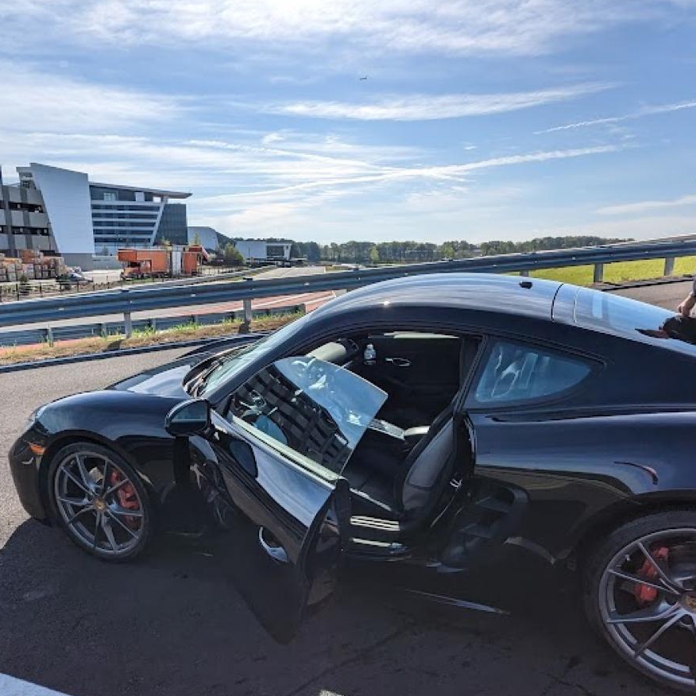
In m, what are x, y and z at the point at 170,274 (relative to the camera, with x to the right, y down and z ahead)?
(-19.18, -7.85, 66.80)

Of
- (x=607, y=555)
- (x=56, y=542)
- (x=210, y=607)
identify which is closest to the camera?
(x=607, y=555)

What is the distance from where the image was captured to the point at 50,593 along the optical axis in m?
2.92

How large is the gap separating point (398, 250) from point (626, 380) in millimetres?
14907

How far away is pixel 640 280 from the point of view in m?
12.9

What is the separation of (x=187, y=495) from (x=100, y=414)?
2.20 ft

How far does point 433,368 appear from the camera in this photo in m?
4.08

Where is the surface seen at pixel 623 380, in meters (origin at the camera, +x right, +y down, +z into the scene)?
(1.02, 0.12, 2.37)

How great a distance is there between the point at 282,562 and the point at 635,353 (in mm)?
1575

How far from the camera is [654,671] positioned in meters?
2.27

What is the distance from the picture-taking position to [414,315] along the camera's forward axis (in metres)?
2.63

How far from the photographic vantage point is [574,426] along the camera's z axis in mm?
2294

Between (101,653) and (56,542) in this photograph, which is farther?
(56,542)

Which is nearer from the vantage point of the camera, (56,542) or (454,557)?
(454,557)

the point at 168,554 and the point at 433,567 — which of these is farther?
the point at 168,554

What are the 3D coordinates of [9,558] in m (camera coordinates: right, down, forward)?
(-1.86, 1.16, 3.24)

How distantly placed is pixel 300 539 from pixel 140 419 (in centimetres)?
121

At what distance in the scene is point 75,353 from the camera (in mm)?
9204

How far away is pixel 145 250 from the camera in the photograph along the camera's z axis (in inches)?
2694

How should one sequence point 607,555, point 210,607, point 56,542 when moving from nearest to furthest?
point 607,555 < point 210,607 < point 56,542

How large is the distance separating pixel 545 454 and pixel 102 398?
7.26ft

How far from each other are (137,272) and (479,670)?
226ft

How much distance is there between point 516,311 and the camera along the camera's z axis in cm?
260
